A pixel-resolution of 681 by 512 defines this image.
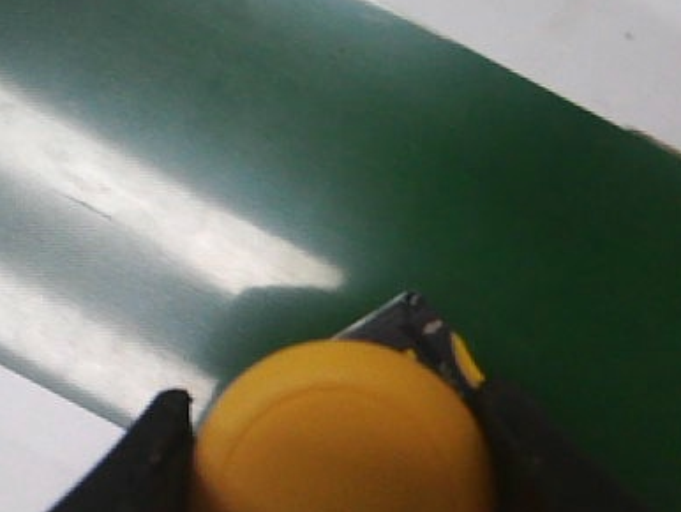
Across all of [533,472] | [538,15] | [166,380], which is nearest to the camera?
[533,472]

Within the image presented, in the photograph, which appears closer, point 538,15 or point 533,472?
point 533,472

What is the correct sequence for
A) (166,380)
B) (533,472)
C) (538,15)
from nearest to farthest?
1. (533,472)
2. (166,380)
3. (538,15)

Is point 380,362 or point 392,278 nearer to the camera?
point 380,362

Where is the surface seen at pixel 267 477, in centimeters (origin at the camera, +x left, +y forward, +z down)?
(0.8, 9.6, 2.4)

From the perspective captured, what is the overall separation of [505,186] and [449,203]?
0.018 meters

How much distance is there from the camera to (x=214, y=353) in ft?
0.819

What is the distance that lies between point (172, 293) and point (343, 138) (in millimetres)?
67

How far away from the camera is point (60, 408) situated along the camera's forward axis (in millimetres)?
316

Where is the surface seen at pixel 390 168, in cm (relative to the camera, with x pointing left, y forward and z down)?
(-1.5, 25.5, -2.6)

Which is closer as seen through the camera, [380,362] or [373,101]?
[380,362]

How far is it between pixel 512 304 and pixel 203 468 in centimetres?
16.8

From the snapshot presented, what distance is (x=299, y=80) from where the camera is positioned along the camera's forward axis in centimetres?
25.5

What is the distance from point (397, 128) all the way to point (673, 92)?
139 millimetres

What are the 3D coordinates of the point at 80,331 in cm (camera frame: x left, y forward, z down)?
(7.4, 24.8, 2.1)

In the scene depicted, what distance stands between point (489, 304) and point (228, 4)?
0.117 metres

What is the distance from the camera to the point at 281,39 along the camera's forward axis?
256 millimetres

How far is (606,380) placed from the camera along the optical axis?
255 mm

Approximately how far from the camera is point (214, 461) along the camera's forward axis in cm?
9.9

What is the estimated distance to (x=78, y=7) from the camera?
0.254 metres

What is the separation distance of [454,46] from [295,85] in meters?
0.049

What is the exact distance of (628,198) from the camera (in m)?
0.258

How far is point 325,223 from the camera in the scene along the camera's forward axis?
0.253 metres
